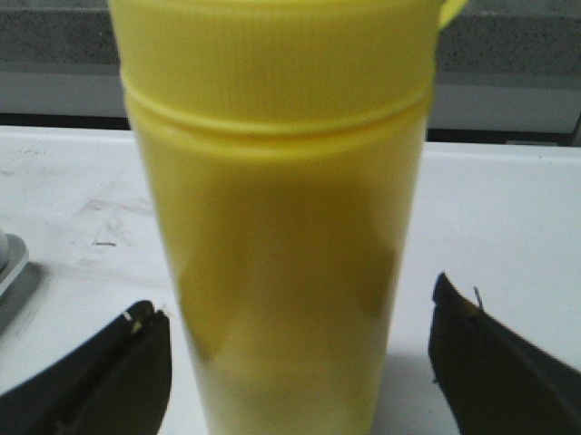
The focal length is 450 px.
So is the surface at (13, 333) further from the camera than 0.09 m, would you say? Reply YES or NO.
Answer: YES
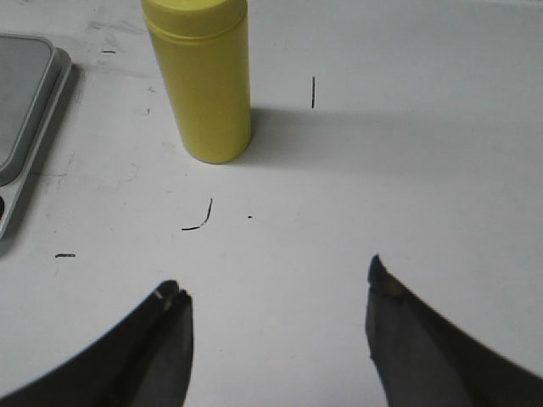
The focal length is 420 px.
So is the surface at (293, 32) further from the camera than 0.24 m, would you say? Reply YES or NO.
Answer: YES
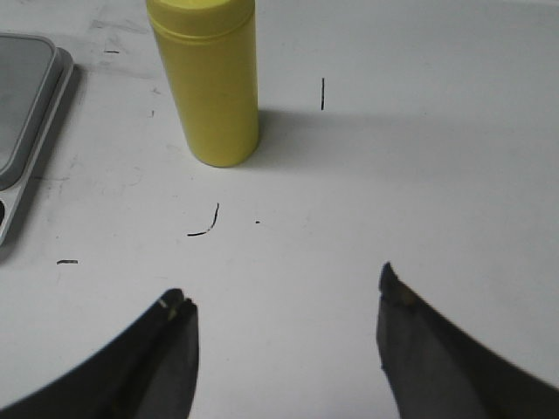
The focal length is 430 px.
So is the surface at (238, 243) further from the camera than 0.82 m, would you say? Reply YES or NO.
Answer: NO
